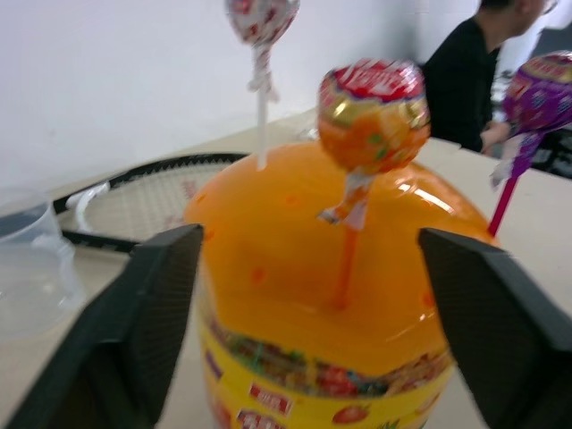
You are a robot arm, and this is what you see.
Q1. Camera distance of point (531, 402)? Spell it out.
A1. six centimetres

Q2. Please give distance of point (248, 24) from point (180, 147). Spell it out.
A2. forty-seven centimetres

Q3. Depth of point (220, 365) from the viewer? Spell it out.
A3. sixteen centimetres

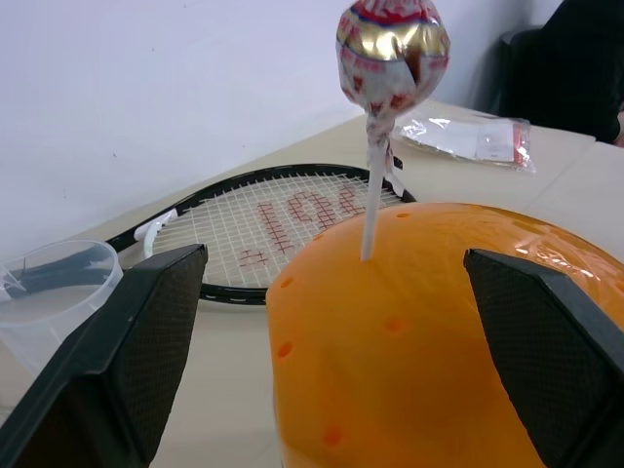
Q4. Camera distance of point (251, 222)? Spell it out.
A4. forty-six centimetres

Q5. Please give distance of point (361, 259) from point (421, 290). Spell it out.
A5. three centimetres

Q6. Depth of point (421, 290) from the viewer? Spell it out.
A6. twelve centimetres

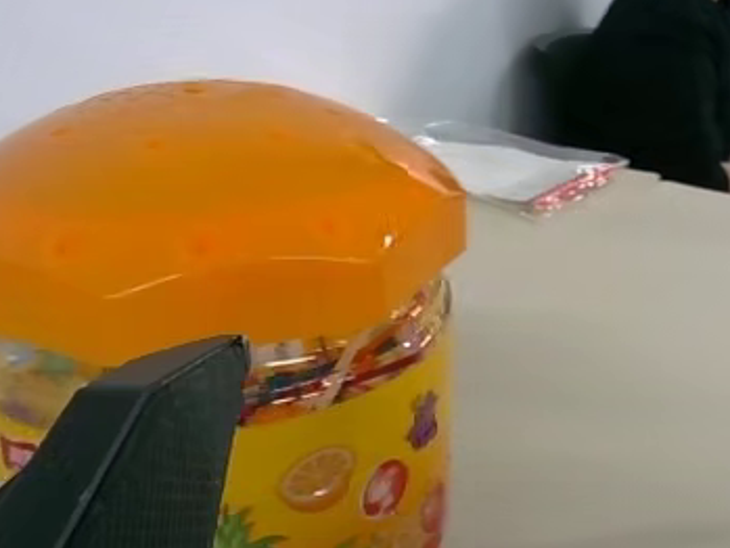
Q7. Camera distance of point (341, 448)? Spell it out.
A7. twenty centimetres

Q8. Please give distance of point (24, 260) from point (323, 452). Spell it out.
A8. eight centimetres

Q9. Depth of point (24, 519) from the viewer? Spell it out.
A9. six centimetres

